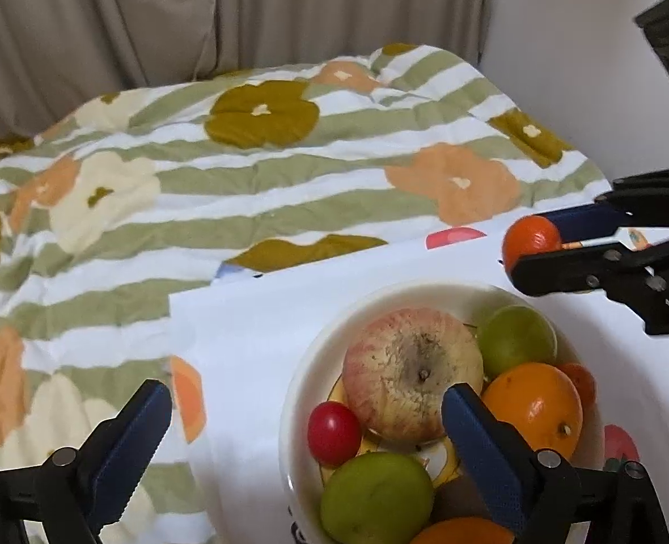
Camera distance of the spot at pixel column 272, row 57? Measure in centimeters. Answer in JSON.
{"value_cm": 98.9}
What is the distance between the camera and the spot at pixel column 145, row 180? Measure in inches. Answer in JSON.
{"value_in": 22.5}
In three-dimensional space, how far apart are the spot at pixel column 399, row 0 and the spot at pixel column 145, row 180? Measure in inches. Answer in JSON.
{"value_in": 41.8}
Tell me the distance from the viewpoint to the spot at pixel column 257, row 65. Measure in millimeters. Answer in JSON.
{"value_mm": 987}
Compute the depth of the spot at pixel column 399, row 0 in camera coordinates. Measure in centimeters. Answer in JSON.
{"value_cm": 95.0}
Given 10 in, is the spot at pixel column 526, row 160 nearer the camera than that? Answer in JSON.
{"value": false}
